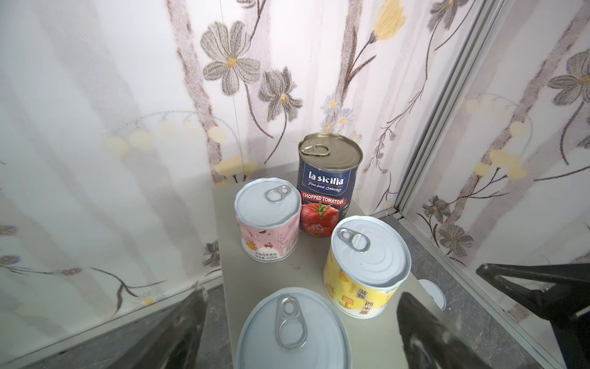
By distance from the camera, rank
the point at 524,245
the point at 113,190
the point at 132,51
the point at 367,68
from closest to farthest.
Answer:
the point at 132,51 < the point at 113,190 < the point at 367,68 < the point at 524,245

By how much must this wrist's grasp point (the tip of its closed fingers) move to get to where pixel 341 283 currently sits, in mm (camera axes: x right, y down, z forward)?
(37, 36, 96)

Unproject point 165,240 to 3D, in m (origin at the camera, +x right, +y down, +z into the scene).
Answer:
(-0.309, 0.124, 0.466)

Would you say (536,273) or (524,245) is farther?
(524,245)

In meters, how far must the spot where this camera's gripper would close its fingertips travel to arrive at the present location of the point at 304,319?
0.070

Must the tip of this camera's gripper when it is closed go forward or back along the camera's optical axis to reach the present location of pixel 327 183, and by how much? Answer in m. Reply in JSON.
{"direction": "forward", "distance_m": 0.127}

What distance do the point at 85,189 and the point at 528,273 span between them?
586mm

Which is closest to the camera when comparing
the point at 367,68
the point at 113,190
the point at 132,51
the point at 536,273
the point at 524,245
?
the point at 536,273

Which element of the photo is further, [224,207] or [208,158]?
[208,158]

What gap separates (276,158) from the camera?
0.486 m

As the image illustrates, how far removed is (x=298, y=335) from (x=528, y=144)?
666 millimetres

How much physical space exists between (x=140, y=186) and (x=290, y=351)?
1.278 feet

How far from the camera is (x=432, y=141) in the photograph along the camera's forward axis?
26.84 inches

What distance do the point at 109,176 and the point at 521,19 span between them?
88.0 cm

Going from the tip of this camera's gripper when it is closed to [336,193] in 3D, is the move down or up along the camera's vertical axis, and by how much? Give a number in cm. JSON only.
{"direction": "up", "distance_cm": 3.9}

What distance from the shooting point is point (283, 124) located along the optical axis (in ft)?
1.459

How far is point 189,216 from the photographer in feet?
1.521

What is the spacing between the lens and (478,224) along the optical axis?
0.622 metres

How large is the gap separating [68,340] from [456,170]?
109.5cm

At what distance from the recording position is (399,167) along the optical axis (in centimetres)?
74.7

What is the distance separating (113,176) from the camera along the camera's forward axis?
349 millimetres

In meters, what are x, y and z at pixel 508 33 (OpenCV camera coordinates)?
(0.482, -0.324, 0.480)

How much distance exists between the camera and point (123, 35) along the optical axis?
265mm

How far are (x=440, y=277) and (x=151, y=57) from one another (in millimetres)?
839

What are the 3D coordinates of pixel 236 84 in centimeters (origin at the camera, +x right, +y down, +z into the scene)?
(-11.4, -15.9, 35.9)

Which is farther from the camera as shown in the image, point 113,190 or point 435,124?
point 435,124

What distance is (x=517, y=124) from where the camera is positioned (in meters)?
0.498
